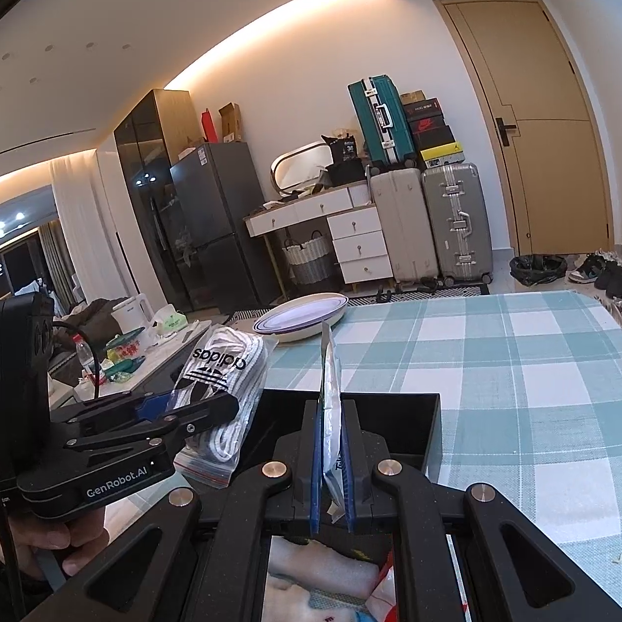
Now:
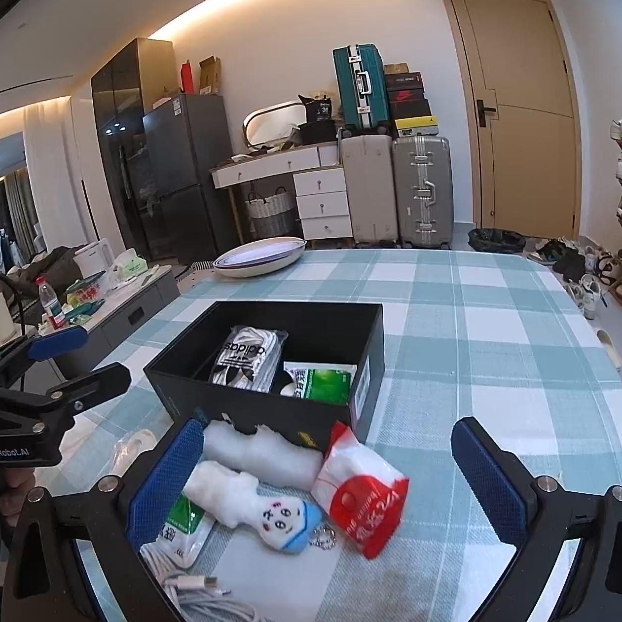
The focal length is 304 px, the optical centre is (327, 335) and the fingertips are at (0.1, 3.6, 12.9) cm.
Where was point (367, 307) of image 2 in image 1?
[425, 398]
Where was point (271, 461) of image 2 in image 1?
[324, 576]
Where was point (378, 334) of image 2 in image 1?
[437, 424]
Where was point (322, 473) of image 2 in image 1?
[378, 592]
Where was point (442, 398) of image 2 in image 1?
[504, 484]
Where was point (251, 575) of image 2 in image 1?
out of view
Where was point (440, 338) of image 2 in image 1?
[499, 409]
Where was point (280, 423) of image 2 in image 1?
[336, 541]
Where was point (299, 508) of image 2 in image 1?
[352, 621]
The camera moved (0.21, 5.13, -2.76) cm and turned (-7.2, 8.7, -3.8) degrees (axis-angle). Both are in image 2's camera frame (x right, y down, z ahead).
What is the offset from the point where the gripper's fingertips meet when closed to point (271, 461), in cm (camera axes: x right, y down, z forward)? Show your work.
Same point in image 1: (324, 576)
Lens distortion: too large to triangulate
Depth by eye ≈ 20.6 cm
Right of the camera ≈ -4.1 cm
Down from the camera ≈ 9.3 cm
Offset = (right, down, depth) − fingertips = (-4.1, 9.3, 20.6) − (0.1, 3.6, 12.9) = (-4.2, 5.7, 7.7) cm
Between the fingers? no
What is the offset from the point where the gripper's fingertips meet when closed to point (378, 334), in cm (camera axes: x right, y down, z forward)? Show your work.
Same point in image 1: (437, 424)
Lens distortion: too large to triangulate
Depth by eye ≈ 26.3 cm
Right of the camera = (x − centre x) × depth ÷ focal length = (378 − 327) × 26.3 ÷ 304 = 4.4 cm
Down from the camera = (y − centre y) × depth ÷ focal length = (334 − 335) × 26.3 ÷ 304 = -0.1 cm
Offset = (right, down, depth) − fingertips = (4.4, -0.1, 26.3) − (0.1, 3.6, 12.9) = (4.3, -3.7, 13.4) cm
Between the fingers? no
